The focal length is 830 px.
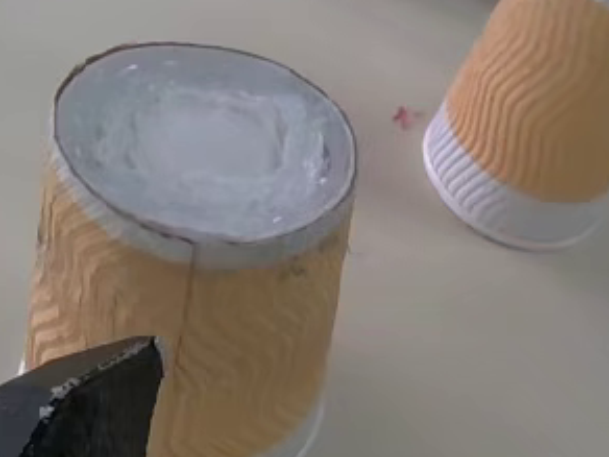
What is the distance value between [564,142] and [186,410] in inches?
5.62

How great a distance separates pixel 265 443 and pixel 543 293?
0.389 feet

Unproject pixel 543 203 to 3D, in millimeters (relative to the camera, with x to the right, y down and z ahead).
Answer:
(77, -8, 264)

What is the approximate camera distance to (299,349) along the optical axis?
17.8cm

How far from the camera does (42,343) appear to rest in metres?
0.18

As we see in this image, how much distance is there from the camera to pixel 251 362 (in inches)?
6.71

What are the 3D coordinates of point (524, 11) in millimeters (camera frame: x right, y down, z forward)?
(64, -63, 241)

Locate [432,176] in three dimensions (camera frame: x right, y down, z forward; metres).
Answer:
(0.045, -0.018, 0.287)

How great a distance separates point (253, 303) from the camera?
6.31 inches

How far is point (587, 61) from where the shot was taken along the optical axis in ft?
0.76

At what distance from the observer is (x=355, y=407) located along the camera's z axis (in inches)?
8.78

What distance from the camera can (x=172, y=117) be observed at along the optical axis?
161mm

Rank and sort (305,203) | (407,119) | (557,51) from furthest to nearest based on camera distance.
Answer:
(407,119), (557,51), (305,203)

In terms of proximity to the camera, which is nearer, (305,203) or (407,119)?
(305,203)

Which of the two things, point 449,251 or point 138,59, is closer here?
point 138,59

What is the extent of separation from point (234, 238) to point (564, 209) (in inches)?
5.99

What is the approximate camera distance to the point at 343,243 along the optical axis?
174 mm

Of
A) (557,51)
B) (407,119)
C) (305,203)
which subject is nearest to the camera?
(305,203)

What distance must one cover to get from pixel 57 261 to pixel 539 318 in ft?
0.51

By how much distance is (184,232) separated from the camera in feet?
0.49

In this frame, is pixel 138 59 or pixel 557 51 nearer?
pixel 138 59

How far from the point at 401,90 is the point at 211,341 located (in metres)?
0.18

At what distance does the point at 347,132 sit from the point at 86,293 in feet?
0.20
